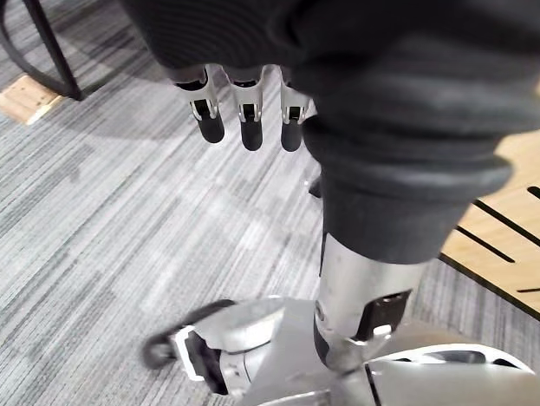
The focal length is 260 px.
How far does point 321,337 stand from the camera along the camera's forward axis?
97mm

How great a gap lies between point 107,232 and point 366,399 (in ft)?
1.84

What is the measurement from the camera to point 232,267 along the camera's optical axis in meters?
0.57

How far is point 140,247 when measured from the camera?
21.24 inches

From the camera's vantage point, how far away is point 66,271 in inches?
19.34

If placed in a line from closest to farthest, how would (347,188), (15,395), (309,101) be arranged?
(347,188) → (309,101) → (15,395)

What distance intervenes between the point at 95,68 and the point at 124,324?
607mm

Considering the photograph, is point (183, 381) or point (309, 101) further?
point (183, 381)

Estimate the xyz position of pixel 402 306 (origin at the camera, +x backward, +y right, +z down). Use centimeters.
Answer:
(-7.9, 4.1, 3.2)

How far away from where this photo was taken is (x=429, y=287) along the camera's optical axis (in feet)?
2.27

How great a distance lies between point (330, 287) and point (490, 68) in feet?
0.22

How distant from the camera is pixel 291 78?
0.06 m

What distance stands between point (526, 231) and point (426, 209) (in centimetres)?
65.4

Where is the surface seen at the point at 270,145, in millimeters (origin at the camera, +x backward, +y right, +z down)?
(-736, 3, -160)

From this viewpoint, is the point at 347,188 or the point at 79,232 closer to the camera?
the point at 347,188

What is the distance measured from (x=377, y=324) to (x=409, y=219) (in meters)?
0.04

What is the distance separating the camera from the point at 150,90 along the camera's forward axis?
0.69 meters

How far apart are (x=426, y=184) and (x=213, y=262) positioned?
21.64 inches

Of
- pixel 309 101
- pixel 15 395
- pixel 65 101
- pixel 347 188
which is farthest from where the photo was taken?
pixel 65 101

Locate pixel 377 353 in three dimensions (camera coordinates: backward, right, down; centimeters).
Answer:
(-12.4, 5.2, 7.3)

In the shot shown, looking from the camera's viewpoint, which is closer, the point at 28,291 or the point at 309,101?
the point at 309,101

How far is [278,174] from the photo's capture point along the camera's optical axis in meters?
0.70

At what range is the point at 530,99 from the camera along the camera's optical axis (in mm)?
46
